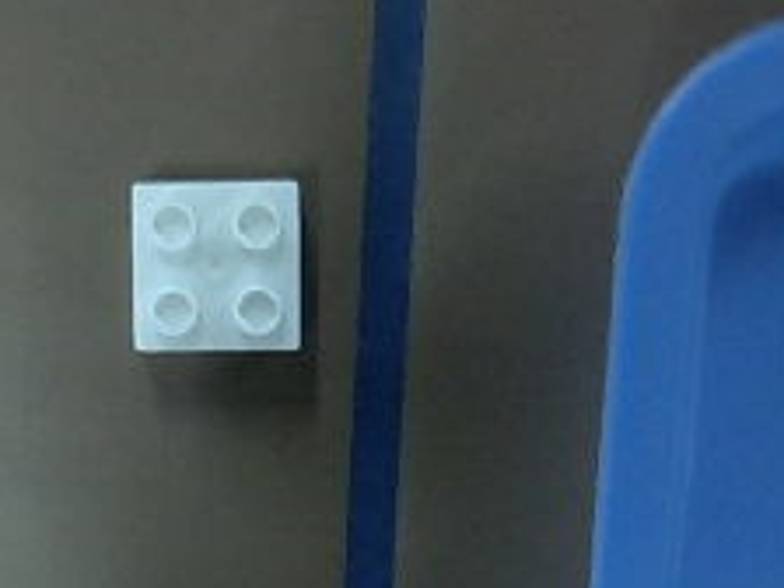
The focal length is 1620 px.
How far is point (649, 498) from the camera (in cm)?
30.2
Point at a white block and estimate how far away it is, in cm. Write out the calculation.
Pixel: (215, 239)
Opposite edges: (215, 185), (219, 353)
Size in the image = √((219 − 215)² + (353 − 185)²) = 168 px
Physical size ≈ 3.3 cm
Distance from the camera = focal length × physical size ÷ size in the image = 1620 × 3.3 ÷ 168 = 31.8 cm
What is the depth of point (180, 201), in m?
0.314
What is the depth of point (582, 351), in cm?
33.0
